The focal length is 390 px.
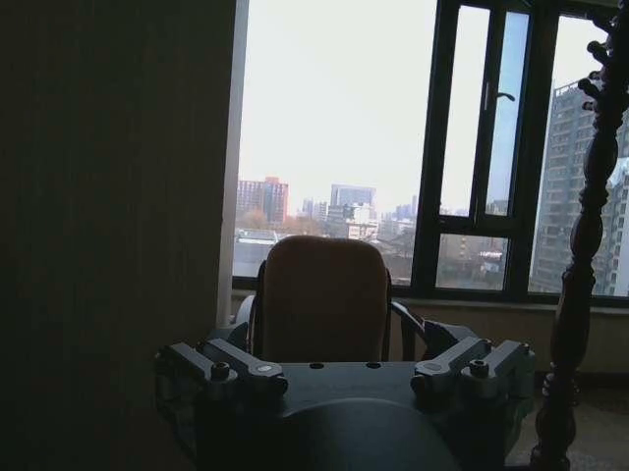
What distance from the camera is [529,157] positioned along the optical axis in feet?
5.819

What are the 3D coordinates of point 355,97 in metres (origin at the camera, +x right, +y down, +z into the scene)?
(0.162, -0.616, 1.664)

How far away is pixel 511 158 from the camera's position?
5.938 feet

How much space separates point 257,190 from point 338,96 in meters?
0.529

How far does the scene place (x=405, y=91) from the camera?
66.74 inches

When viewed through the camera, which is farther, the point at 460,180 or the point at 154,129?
the point at 460,180

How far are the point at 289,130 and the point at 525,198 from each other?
43.76 inches

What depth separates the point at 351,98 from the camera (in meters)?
1.661

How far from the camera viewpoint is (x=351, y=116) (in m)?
1.667

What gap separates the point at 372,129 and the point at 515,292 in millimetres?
1029

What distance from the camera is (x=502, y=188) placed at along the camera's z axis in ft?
5.970

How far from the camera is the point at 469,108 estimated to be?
1.765 m

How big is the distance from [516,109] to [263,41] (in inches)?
45.96

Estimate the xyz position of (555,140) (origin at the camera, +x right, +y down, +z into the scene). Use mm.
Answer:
(1108, -469, 1805)

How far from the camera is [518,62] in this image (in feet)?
5.792

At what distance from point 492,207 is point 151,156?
5.035 ft

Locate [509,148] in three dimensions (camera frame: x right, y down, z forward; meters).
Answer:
(0.892, -0.432, 1.806)

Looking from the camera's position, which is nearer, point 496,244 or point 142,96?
point 142,96

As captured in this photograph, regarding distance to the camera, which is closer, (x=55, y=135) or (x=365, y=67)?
(x=55, y=135)

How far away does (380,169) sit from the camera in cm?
170.4

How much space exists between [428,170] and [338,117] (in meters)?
0.457
